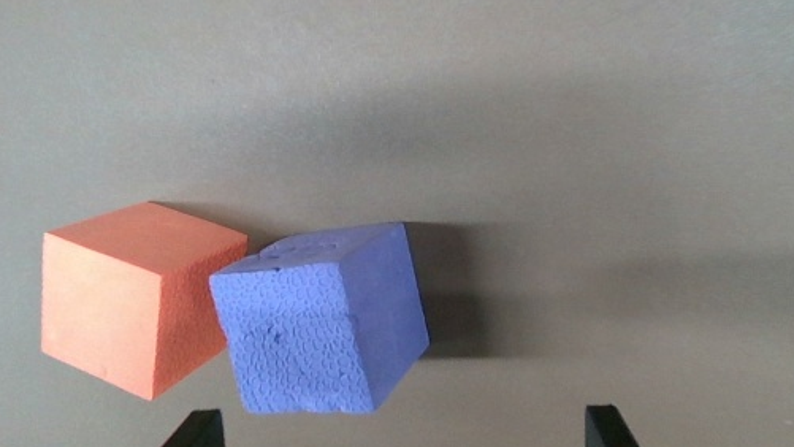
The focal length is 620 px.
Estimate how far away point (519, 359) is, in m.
0.27
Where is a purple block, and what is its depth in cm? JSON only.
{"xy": [322, 320], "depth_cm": 21.9}
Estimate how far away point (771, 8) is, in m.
0.21
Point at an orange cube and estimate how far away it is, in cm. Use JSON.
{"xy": [129, 309], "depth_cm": 24.9}
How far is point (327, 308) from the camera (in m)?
0.22
